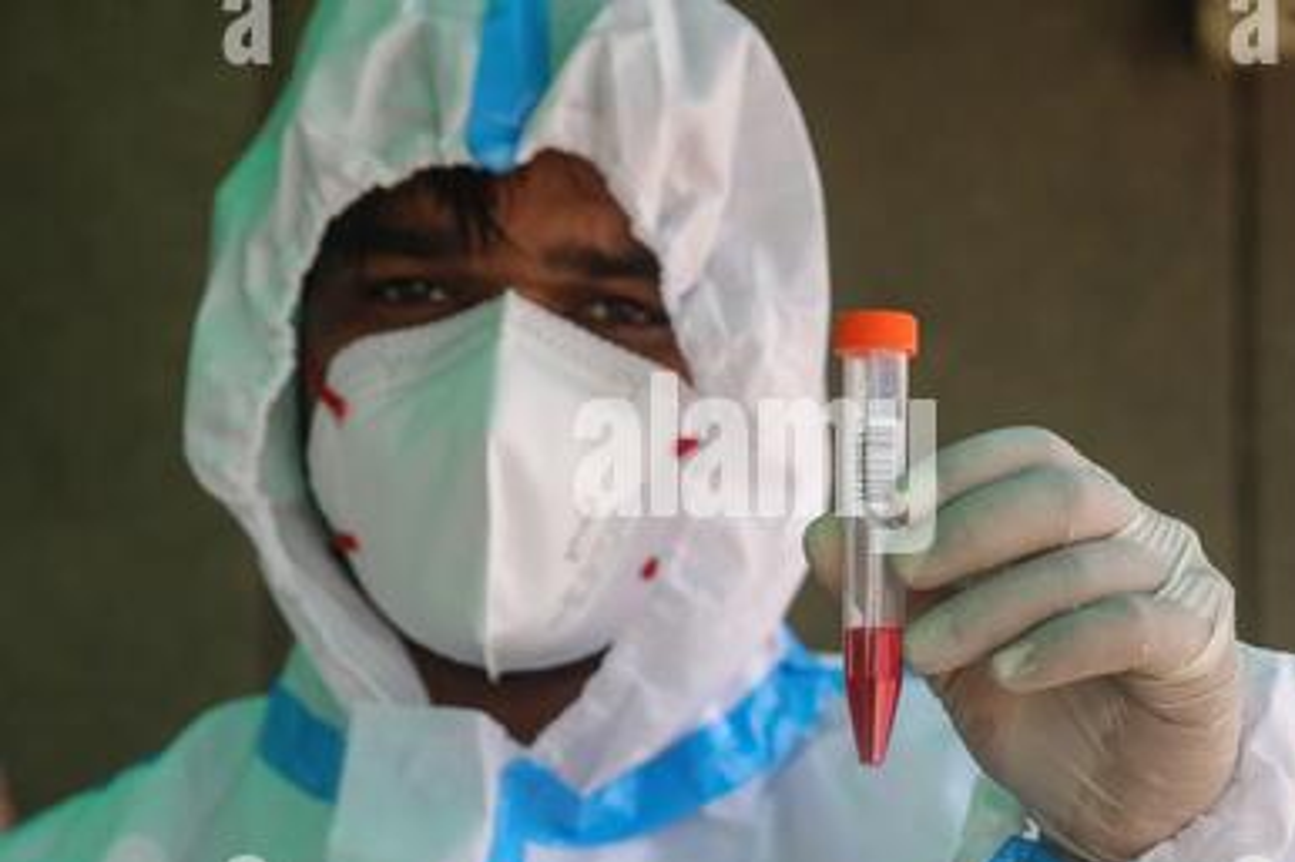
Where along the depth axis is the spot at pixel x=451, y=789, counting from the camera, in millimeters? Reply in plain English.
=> The estimated depth of the spot at pixel x=451, y=789 from the camera is 788 mm.
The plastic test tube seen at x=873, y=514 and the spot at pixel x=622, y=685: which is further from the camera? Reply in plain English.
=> Depth comparison of the plastic test tube seen at x=873, y=514 and the spot at pixel x=622, y=685: the farther is the spot at pixel x=622, y=685.
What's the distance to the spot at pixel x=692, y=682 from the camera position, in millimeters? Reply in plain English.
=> Measured from the camera, the spot at pixel x=692, y=682 is 811 mm away.
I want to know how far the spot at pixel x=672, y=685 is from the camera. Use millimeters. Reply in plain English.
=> The range from the camera to the spot at pixel x=672, y=685 is 809 mm.
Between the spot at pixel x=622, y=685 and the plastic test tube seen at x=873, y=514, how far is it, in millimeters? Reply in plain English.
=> Measured in 3D, the distance from the plastic test tube seen at x=873, y=514 to the spot at pixel x=622, y=685 is 212 mm.
